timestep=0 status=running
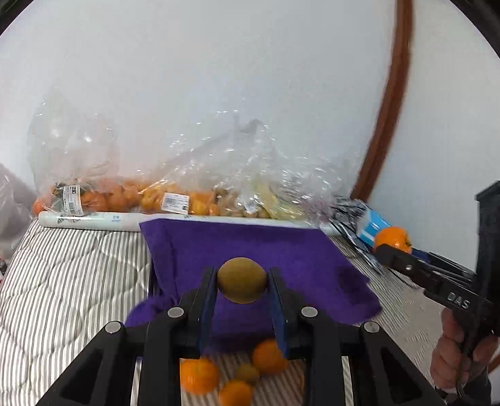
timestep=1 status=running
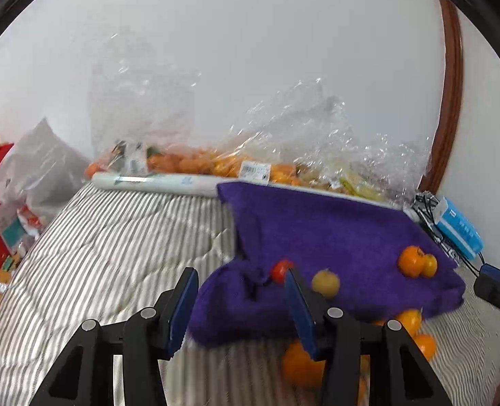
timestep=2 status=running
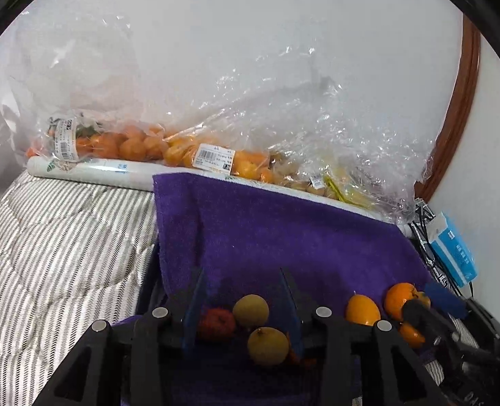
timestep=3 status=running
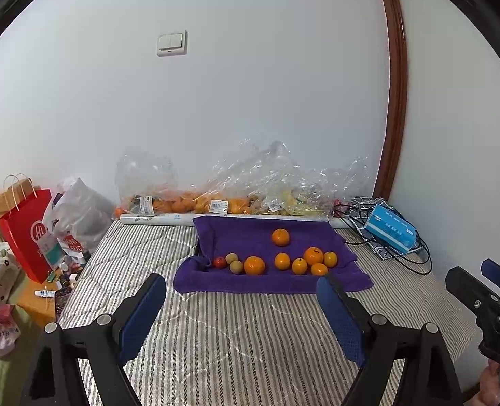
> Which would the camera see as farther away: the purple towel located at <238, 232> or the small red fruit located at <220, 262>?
The purple towel
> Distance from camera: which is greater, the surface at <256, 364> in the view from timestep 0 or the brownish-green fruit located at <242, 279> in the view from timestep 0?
The surface at <256, 364> in the view from timestep 0
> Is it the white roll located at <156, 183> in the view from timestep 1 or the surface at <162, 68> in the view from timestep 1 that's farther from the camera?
The white roll located at <156, 183> in the view from timestep 1
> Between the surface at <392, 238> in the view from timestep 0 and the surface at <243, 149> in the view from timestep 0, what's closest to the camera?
The surface at <392, 238> in the view from timestep 0
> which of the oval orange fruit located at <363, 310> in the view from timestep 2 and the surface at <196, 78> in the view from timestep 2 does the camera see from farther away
The surface at <196, 78> in the view from timestep 2
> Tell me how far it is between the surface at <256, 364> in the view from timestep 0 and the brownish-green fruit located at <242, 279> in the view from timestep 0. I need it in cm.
14 centimeters
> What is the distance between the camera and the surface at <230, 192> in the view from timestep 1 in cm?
27 centimeters
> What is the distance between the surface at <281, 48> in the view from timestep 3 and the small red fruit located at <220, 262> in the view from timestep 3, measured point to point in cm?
63 centimeters
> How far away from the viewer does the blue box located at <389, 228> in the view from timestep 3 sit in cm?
48 centimeters
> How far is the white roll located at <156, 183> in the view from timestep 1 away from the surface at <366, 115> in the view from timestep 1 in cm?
51 centimeters
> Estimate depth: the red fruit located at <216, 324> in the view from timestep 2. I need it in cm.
11 centimeters
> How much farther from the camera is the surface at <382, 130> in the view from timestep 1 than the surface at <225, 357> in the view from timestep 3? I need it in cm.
23 centimeters
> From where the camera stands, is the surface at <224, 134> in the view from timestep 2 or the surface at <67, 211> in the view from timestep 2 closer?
The surface at <67, 211> in the view from timestep 2
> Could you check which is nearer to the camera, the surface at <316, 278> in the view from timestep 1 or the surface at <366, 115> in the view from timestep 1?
The surface at <316, 278> in the view from timestep 1
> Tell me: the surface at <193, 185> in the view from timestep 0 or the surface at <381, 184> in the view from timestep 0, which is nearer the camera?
The surface at <193, 185> in the view from timestep 0
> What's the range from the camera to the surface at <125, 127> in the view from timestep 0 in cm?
37 centimeters
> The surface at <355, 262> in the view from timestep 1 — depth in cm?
24 centimeters
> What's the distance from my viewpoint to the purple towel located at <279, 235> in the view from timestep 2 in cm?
23 centimeters
